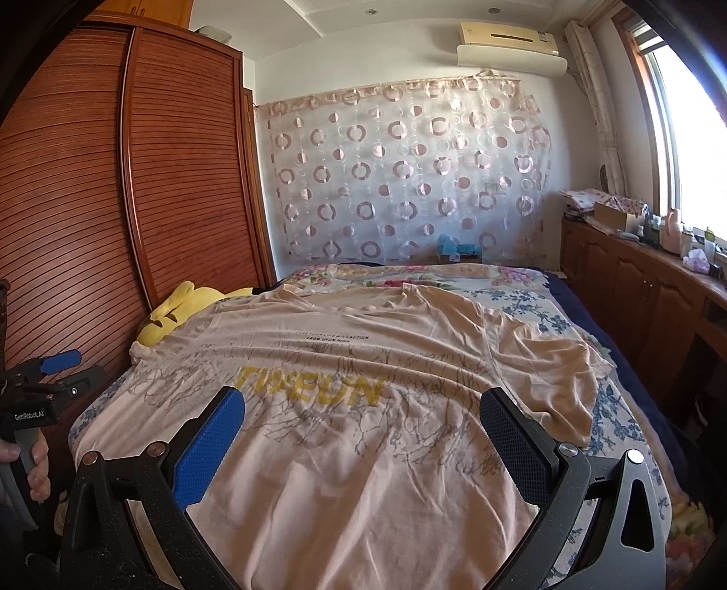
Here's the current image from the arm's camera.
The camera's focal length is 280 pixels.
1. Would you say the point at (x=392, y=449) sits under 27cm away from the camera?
yes
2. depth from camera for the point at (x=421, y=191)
approximately 189cm
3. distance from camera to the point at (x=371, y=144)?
approximately 181cm
